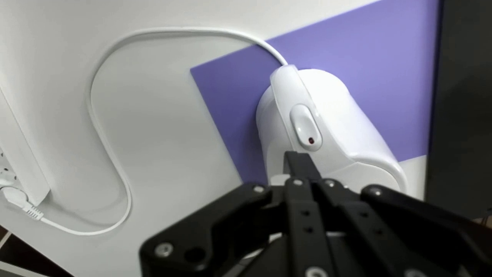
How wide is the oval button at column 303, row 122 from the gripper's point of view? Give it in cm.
1.6 cm
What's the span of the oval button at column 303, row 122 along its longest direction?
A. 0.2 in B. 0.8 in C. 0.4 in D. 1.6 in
D.
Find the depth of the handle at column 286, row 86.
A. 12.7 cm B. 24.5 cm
B.
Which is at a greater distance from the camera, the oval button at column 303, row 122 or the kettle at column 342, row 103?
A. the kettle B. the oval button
A.
